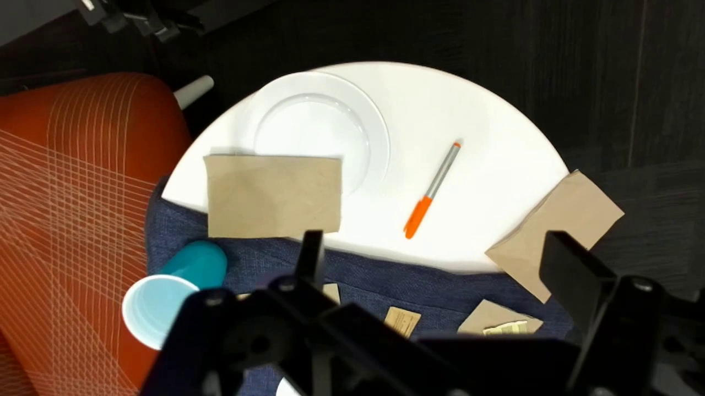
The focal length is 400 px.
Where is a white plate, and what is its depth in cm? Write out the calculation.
Pixel: (314, 119)
Edges: (254, 94), (388, 159)
Span in pixels = √((388 - 254)² + (159 - 94)²) = 149 px
True span ≈ 17.4 cm
Depth = focal length · true span / span in pixels = 400 · 17.4 / 149 = 46.7 cm
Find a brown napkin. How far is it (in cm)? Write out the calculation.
Pixel: (272, 193)
Edges: (208, 196), (340, 196)
Span in pixels = 340 - 208 = 132 px
True span ≈ 16.2 cm
Depth = focal length · true span / span in pixels = 400 · 16.2 / 132 = 49.1 cm
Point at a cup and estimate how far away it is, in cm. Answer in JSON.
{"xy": [191, 273], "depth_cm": 45.0}
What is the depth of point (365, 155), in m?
0.488
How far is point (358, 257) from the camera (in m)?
0.526
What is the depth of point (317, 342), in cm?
9.3
